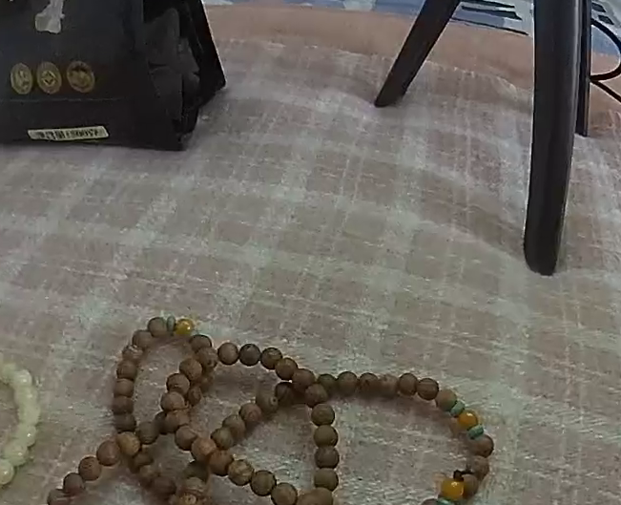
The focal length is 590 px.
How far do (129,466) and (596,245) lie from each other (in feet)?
0.673

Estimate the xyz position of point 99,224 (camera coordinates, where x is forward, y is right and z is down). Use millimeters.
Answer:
(235, -87, -14)

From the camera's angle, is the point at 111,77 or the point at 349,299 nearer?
the point at 349,299

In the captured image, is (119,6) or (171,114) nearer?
(119,6)

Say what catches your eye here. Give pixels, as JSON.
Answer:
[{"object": "ring-light tripod", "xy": [541, 5]}, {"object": "brown bead strand", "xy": [259, 482]}]

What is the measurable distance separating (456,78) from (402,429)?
247mm

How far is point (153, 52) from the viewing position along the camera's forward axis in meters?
0.247

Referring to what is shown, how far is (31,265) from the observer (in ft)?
0.714

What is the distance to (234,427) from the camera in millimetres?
160

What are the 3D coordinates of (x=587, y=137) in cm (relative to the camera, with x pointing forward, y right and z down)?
(30.6, 15.7, -7.3)

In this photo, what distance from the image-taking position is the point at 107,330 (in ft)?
0.630

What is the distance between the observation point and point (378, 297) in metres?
0.204

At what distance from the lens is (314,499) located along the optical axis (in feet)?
0.457

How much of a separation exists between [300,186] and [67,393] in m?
0.131

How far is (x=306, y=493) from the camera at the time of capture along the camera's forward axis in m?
0.142

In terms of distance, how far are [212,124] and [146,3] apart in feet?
0.257

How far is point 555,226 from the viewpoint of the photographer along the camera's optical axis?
0.745ft

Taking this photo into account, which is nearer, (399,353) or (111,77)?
(399,353)
